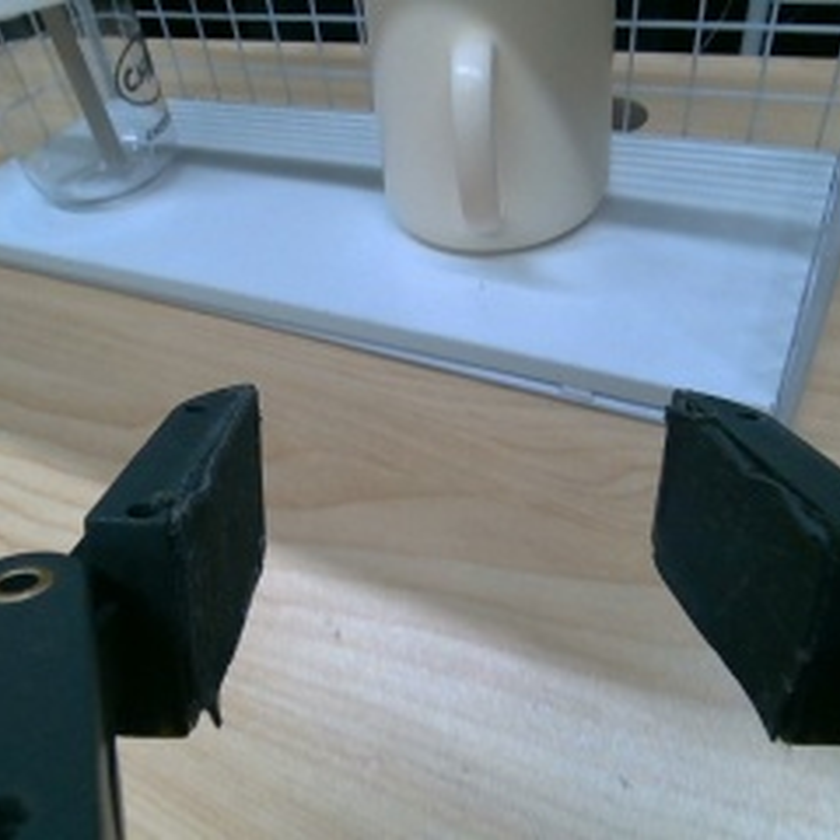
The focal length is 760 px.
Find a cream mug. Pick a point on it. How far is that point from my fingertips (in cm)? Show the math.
Where the fingertips would meet: pixel (457, 464), depth ≈ 11.2 cm
Cream mug: pixel (495, 113), depth ≈ 23.1 cm
Forward = object depth - fingertip depth = 23.1 - 11.2 = 11.9 cm
Right of the fingertips ≈ 2.1 cm
Down from the fingertips ≈ -10.0 cm
Straight-line distance = sqrt(forward^2 + right^2 + down^2) = sqrt(11.9^2 + 2.1^2 + (-10.0)^2) = 15.7 cm
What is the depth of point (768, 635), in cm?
8.0
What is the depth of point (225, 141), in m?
0.378
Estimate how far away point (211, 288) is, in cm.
28.7
